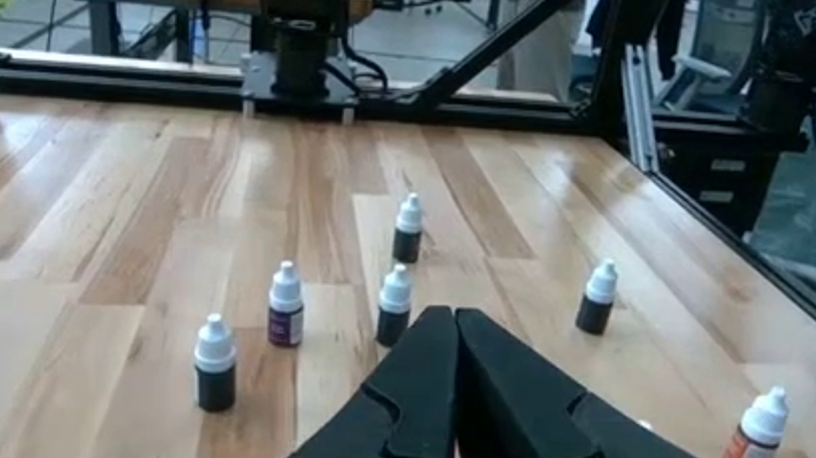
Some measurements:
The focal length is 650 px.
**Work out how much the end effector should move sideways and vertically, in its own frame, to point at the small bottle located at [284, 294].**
The alignment correction needed for the small bottle located at [284, 294] in the gripper's own frame is 7.5 cm left and 9.7 cm down.

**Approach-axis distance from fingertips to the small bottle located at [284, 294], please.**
Along the tool axis, the small bottle located at [284, 294] sits beyond the tool tip by 22.1 cm.

